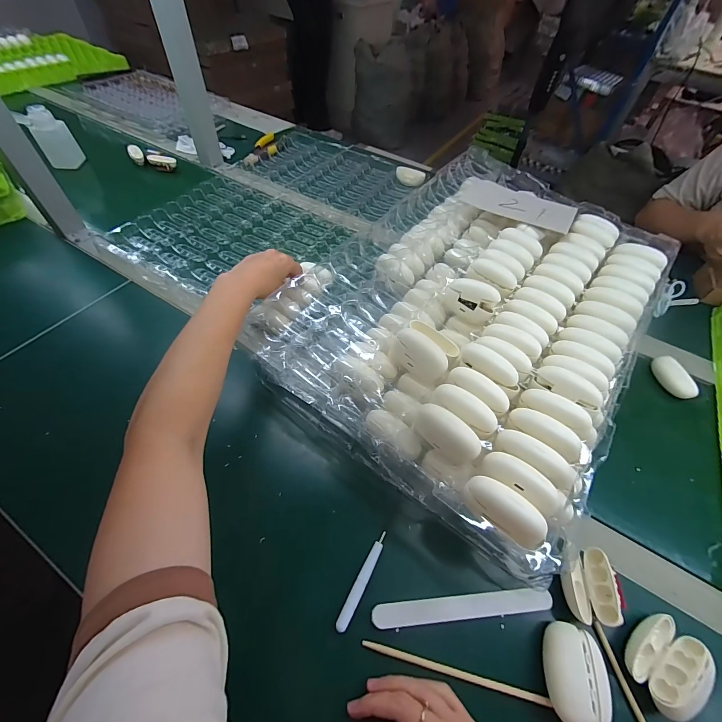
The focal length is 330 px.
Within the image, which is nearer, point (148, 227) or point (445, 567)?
point (445, 567)

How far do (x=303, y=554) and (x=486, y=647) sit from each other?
0.190 metres

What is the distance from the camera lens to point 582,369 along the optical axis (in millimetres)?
372

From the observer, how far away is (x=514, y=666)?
0.299 meters

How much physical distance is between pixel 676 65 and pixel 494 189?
1829 mm

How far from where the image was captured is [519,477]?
0.964 ft

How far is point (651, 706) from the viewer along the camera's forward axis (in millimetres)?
284

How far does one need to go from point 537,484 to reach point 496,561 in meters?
0.114

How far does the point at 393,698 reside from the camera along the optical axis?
26.6cm

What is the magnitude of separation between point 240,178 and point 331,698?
2.880 feet

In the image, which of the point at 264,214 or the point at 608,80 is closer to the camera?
the point at 264,214

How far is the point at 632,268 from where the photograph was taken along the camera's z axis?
1.542 feet

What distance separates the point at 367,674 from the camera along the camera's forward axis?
288 mm

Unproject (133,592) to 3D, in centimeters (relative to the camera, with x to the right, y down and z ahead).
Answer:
(-11.7, 11.9, 17.1)

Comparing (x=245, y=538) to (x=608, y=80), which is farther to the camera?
(x=608, y=80)

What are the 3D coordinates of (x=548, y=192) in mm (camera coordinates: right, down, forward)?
(339, -304, 602)

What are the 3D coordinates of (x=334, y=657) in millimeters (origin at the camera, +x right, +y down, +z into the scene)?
(-23, 259, 291)

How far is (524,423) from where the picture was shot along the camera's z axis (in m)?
0.336

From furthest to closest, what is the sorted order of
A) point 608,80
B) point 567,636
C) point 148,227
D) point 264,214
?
point 608,80 → point 264,214 → point 148,227 → point 567,636

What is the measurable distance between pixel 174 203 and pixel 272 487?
1.940 feet

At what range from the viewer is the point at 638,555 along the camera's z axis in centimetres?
36.0

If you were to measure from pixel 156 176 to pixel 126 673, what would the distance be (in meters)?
0.934

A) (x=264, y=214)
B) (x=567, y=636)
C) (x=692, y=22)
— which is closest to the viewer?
(x=567, y=636)
